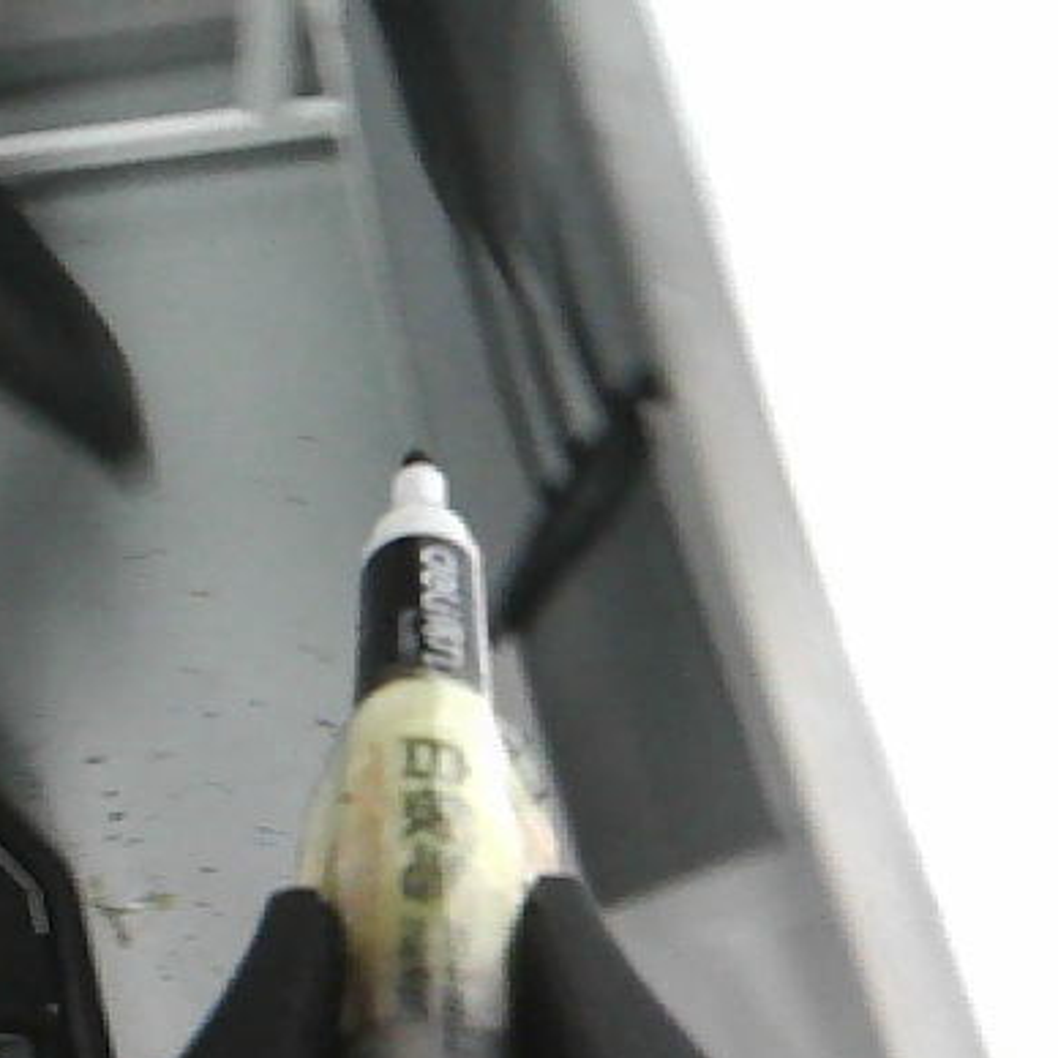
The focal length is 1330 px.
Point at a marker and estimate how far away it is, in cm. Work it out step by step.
Position in the image: (426, 843)
Opposite edges: (304, 880), (530, 880)
Size in the image = 530 − 304 = 226 px
Physical size ≈ 2.0 cm
Distance from the camera = focal length × physical size ÷ size in the image = 1330 × 2.0 ÷ 226 = 11.8 cm
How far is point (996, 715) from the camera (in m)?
0.241
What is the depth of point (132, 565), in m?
1.119
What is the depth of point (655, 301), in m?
0.288
